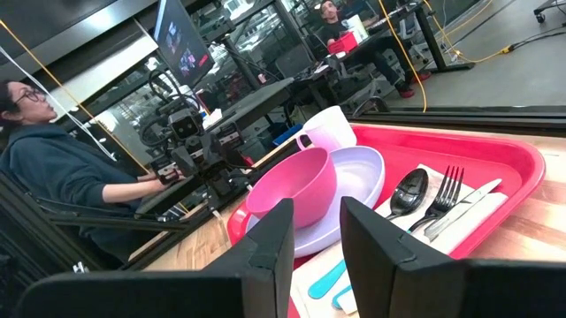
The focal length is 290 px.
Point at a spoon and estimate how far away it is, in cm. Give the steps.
Position in the image: (409, 193)
Edges: (395, 189), (421, 202)
Apparent size = sqrt((421 - 395)^2 + (202 - 189)^2) = 29 px
Real size: about 3.4 cm
Depth = focal length * real size / apparent size = 290 * 3.4 / 29 = 34.0 cm
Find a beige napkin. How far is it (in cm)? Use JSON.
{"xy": [321, 306], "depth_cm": 29.3}
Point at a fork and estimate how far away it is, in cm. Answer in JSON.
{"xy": [445, 201], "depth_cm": 31.7}
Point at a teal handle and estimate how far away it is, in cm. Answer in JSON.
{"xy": [321, 287], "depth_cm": 31.7}
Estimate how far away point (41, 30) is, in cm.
331.6
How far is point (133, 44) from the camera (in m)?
3.870
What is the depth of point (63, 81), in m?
3.601
